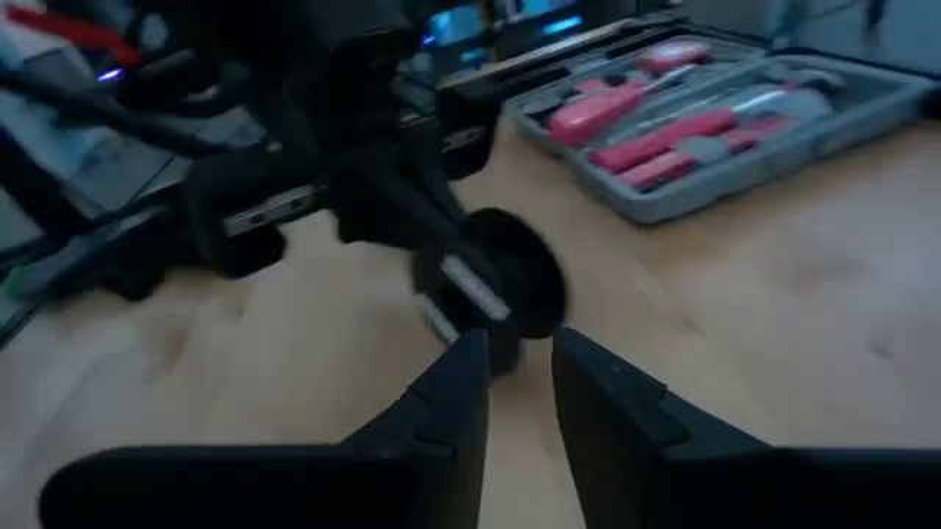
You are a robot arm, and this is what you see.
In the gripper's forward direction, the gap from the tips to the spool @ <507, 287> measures 8.7 cm.
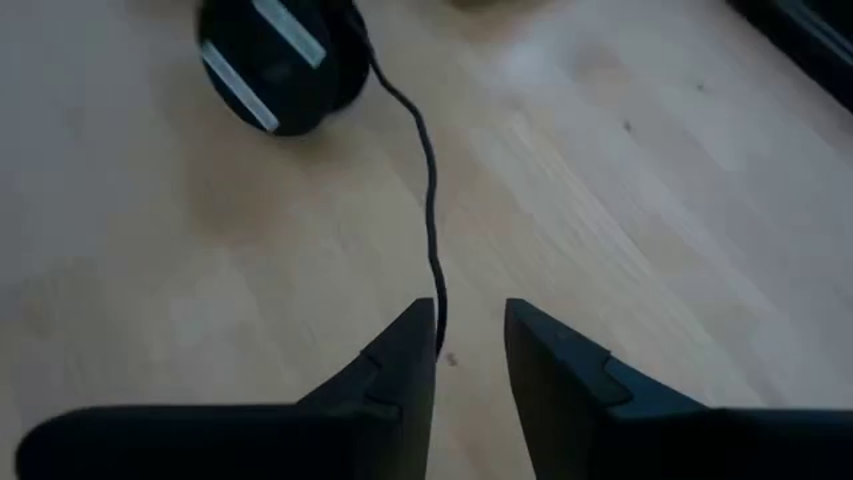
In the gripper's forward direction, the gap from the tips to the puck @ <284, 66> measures 9.5 cm.
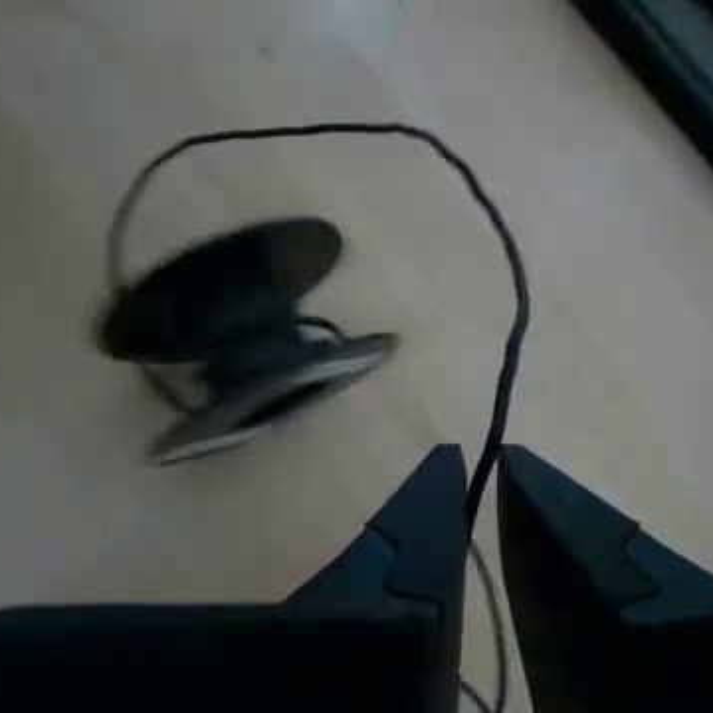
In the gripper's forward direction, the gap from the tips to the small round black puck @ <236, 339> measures 5.1 cm.
